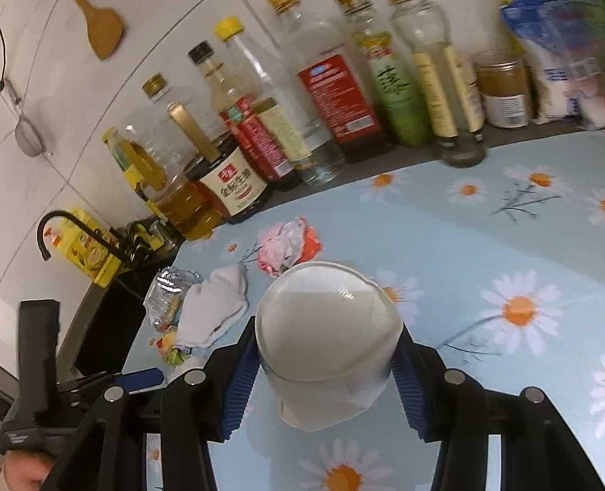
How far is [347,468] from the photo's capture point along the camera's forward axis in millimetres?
139

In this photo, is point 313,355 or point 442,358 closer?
point 313,355

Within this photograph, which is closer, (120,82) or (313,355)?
(313,355)

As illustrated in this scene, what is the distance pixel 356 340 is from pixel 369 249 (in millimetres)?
164

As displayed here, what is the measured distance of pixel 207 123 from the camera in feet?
1.314

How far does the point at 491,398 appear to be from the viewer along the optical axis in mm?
62

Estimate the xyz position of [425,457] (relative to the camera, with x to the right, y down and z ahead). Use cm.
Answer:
(6.9, 12.4, 12.1)

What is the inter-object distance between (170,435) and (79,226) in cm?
79.6

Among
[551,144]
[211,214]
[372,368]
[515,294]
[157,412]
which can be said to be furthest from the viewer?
[211,214]

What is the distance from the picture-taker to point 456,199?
0.234m

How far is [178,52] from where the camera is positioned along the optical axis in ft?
1.108

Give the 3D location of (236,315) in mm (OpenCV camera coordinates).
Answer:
(-71, 74, 294)

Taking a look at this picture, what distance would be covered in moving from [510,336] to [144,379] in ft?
1.046

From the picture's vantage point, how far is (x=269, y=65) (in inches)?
11.05

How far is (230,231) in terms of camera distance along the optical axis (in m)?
0.439

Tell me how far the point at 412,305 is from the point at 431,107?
0.184 meters

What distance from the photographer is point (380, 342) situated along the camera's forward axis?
9.8 cm
